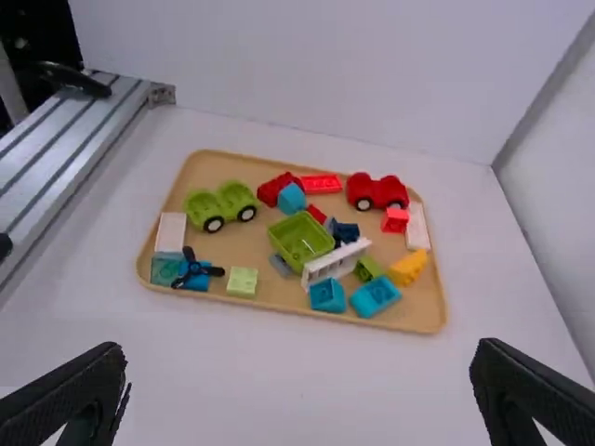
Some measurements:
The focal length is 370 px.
Estimate how much forward motion is left before the fingertips come level with the green block at pixel x=243, y=278. Roughly is fine. Answer: 280mm
What's the approach-axis offset to the wooden tray at pixel x=240, y=245 from the fingertips? Roughly is fine. Answer: 346mm
Does the yellow block at pixel x=403, y=273 lie closer than 200mm to the tips of the claw? Answer: no
Is the target, the green block at pixel x=243, y=278, left or right of where the fingers are? Answer: left
What side-to-side motion aligns the claw with the wooden tray at pixel x=240, y=245? Roughly is fine. Answer: 78mm left
